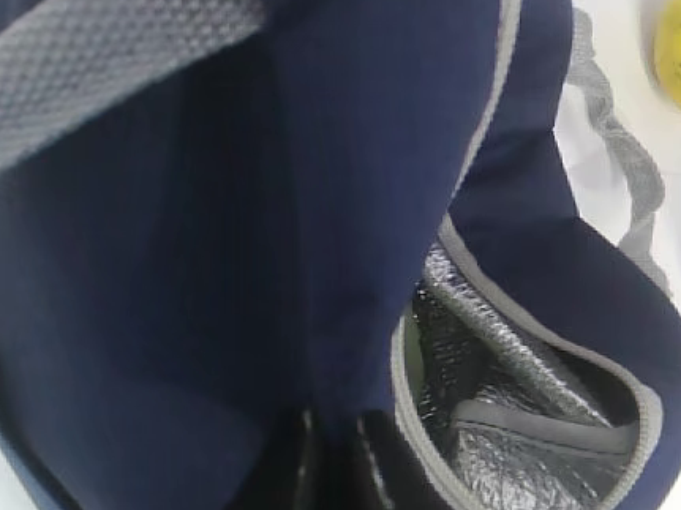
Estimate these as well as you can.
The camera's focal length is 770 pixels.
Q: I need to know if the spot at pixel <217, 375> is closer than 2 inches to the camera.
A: No
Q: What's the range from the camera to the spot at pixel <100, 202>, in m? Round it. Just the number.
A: 0.12
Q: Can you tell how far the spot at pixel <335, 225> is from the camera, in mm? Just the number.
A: 108
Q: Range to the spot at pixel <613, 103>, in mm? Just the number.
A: 318
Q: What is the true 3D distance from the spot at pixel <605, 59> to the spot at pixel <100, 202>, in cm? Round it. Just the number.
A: 25
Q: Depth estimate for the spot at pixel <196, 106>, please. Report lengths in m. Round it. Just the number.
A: 0.11
